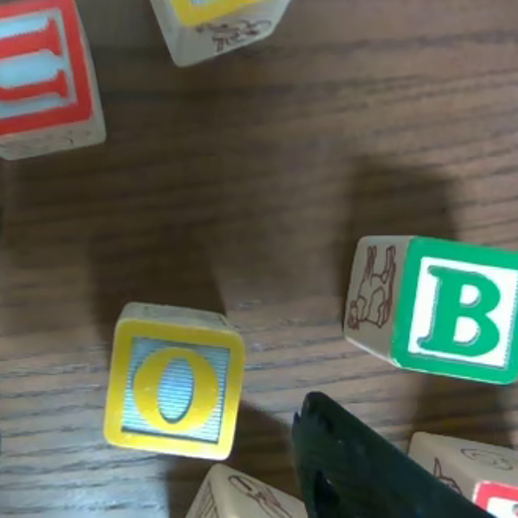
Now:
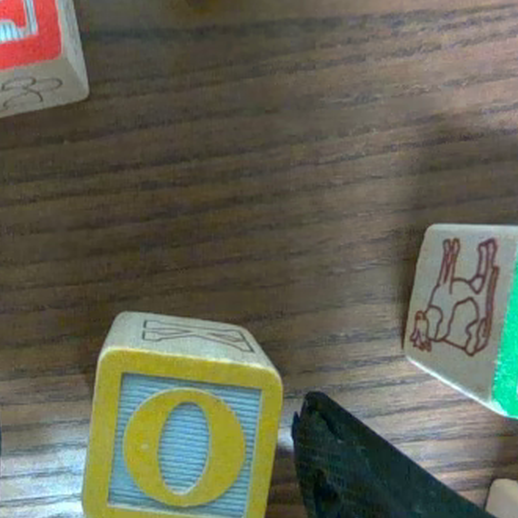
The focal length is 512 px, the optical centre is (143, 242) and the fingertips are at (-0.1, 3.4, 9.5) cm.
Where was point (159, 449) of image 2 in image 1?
[157, 391]
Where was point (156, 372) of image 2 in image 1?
[156, 336]
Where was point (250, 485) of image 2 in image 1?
[222, 419]
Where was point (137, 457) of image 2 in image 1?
[142, 396]
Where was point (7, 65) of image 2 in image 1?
[54, 123]
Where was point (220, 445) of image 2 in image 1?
[201, 388]
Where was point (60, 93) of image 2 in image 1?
[86, 139]
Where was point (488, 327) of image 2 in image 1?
[390, 306]
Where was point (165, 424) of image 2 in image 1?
[162, 374]
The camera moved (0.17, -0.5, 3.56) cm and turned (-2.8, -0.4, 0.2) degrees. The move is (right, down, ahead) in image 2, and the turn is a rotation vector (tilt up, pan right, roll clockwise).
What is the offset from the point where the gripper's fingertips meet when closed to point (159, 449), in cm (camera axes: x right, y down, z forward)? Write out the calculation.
Same point in image 1: (157, 391)
Lens distortion: small
With the camera's turn undone = (157, 391) rotated by (2.8, 0.4, -0.2) degrees = (161, 364)
Disparity in y = 364 - 449 = -85 px
Pixels from centre = 364 - 242 = 122 px
Depth = (focal length * move down - pixels from centre * move ahead) / disparity = (512 * (-0.5) - 122 * 3.56) / (-85) = (-256 - 434.32) / (-85) = -690.32 / (-85) = 8.1 cm
Right of the camera = (x - centre x) * depth / focal length = (159 - 143) * 8.1 / 512 = 0.3 cm
Down from the camera = (y - centre y) * depth / focal length = (449 - 242) * 8.1 / 512 = 3.3 cm
Offset = (right, down, depth) - fingertips = (0.3, 3.3, 8.1) - (-0.1, 3.4, 9.5) = (0.4, -0.1, -1.4) cm
Between the fingers? yes
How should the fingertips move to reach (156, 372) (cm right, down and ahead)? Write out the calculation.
Same point in image 1: (156, 336)
Lens distortion: small
With the camera's turn undone = (156, 336) rotated by (2.8, 0.4, -0.2) degrees = (160, 310)
Disparity in y = 310 - 372 = -62 px
Pixels from centre = 310 - 242 = 68 px
Depth = (focal length * move down - pixels from centre * move ahead) / disparity = (512 * (-0.5) - 68 * 3.56) / (-62) = (-256 - 242.08) / (-62) = -498.08 / (-62) = 8.0 cm
Right of the camera = (x - centre x) * depth / focal length = (156 - 143) * 8.0 / 512 = 0.2 cm
Down from the camera = (y - centre y) * depth / focal length = (372 - 242) * 8.0 / 512 = 2.0 cm
Offset = (right, down, depth) - fingertips = (0.2, 2.0, 8.0) - (-0.1, 3.4, 9.5) = (0.3, -1.4, -1.5) cm
Between the fingers? no
